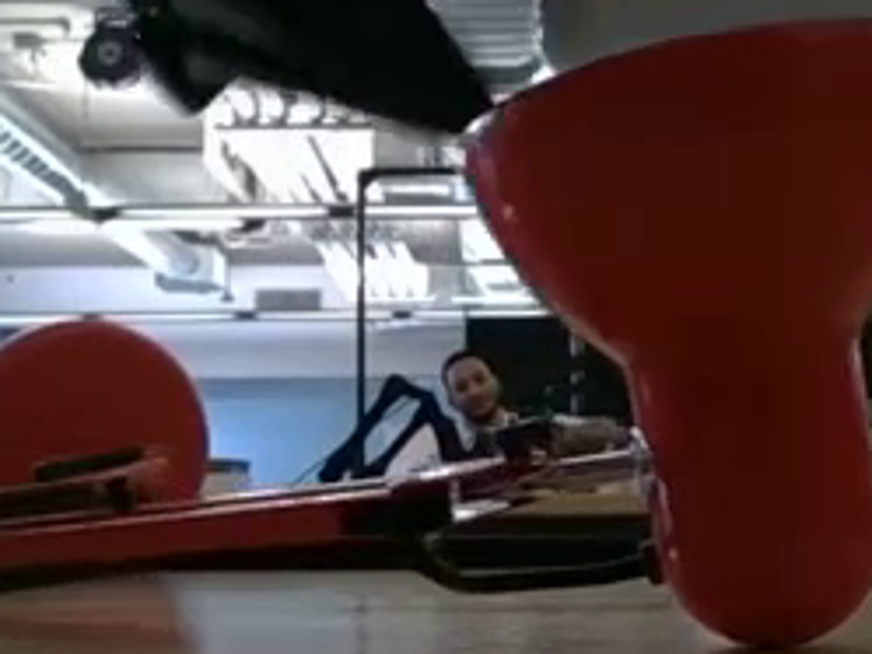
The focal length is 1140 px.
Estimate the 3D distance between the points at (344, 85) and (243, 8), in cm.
3.7
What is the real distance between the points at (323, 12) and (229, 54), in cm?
4.1
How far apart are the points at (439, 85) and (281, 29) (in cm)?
3.8
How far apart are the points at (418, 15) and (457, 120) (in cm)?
2.6
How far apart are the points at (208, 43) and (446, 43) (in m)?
0.061
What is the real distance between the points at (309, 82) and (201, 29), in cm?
2.9
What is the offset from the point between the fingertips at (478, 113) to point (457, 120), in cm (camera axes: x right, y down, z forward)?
-0.5, 0.3, -0.6
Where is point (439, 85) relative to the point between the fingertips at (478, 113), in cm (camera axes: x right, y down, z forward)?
-0.9, -0.3, -1.3
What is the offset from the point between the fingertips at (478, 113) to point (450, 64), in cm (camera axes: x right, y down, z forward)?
-0.6, -0.8, -1.3
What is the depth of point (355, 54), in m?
0.259
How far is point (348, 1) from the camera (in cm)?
25.7
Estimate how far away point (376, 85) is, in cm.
26.8
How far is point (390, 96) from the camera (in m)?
0.282
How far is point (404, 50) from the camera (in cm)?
26.3
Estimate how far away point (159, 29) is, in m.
0.331
